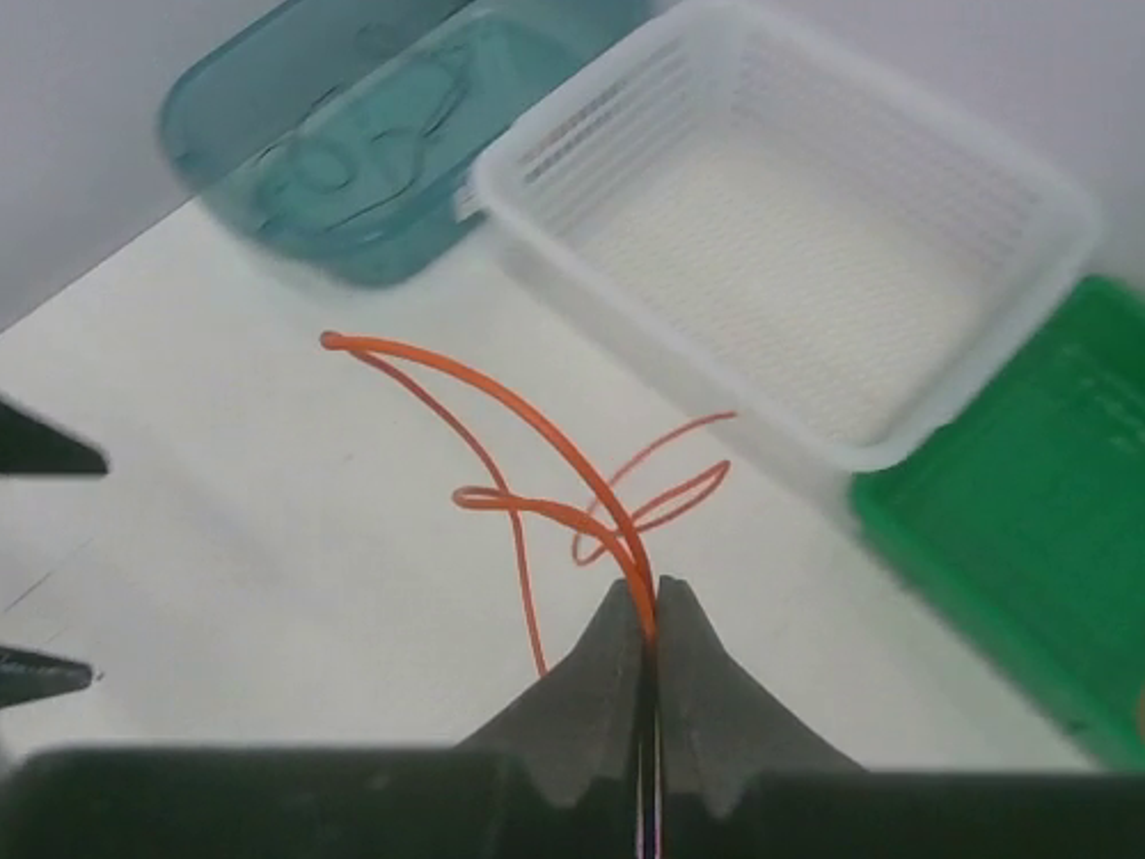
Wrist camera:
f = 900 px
The width across the basket seen at 804,239 works out to 35.0 centimetres.
